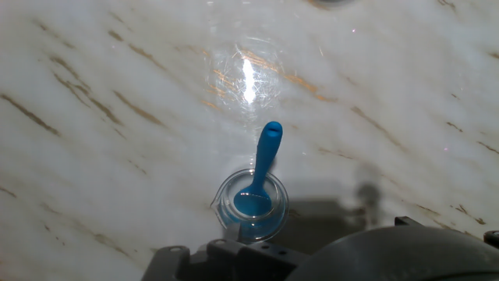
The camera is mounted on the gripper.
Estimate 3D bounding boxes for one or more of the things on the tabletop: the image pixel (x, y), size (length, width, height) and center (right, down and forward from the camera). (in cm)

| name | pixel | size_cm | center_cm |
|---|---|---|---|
| clear glass beaker | [263, 227] | [8.5, 8.0, 2.2] | [0.4, 7.5, 41.3] |

